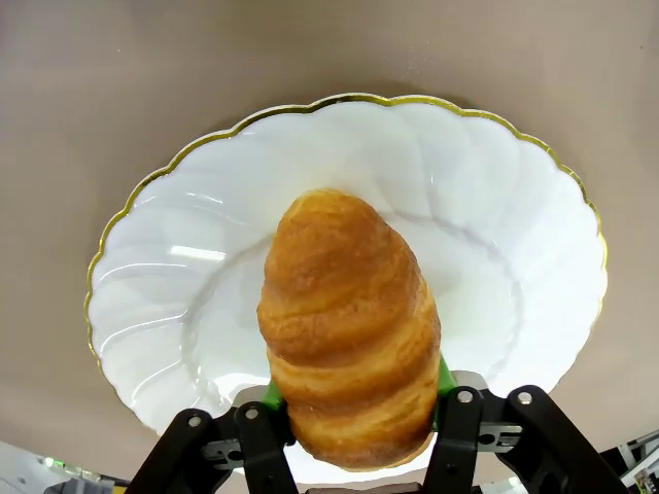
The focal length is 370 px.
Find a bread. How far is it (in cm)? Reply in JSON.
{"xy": [348, 321], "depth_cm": 9.3}
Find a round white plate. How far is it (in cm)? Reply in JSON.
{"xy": [497, 221], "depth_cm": 11.1}
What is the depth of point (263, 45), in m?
0.088
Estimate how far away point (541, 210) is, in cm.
10.8
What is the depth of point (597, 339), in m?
0.177
